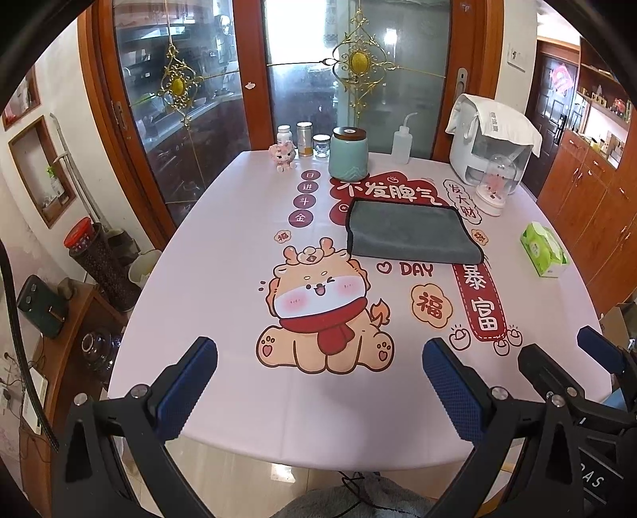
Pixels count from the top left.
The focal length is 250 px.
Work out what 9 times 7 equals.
9 times 7 equals 63.
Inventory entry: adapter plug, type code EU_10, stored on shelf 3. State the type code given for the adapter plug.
EU_10
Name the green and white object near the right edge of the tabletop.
It is a pack of tissues.
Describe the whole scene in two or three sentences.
A wide-angle view shows a rounded table covered with a pale cloth printed with a cartoon dragon in a red scarf. A dark mat, a green canister, small bottles, a tissue pack and a covered appliance sit on it. Behind it are wood-framed glass doors, with wooden cabinets to the right and black gripper jaws in front.
distance from camera to the towel at (410, 233)? Report lengths in centimetres. Just the number.
48.6
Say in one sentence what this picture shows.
A table with a cartoon-printed cover stands in a home, with a dark grey mat and several small items on it and black gripper jaws in the foreground.
